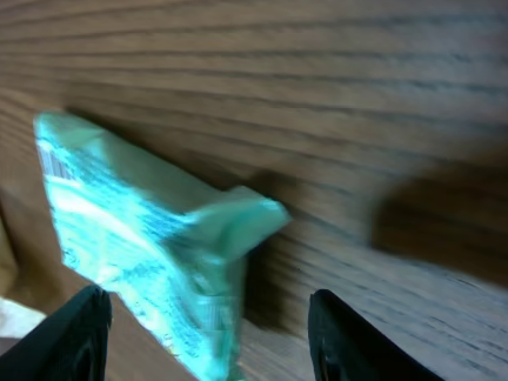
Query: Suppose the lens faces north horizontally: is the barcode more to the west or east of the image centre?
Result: west
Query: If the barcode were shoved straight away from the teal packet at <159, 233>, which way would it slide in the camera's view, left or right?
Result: left
